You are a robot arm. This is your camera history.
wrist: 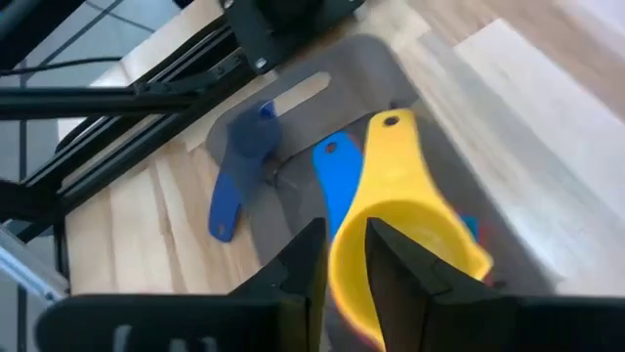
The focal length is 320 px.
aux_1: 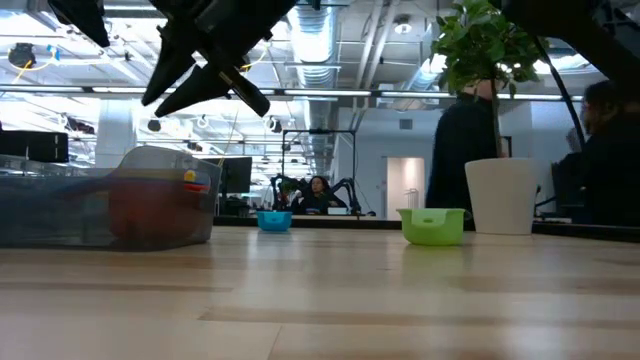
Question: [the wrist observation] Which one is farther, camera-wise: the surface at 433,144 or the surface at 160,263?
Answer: surface at 160,263

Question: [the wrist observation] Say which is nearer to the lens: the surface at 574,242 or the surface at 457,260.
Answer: surface at 457,260

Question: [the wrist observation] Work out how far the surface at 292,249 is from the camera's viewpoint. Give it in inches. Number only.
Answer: 3.1

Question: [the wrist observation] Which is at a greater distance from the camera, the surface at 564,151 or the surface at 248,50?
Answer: surface at 248,50

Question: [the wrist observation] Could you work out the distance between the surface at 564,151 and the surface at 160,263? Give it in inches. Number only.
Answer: 13.8

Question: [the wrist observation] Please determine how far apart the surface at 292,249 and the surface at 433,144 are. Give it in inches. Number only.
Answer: 7.8

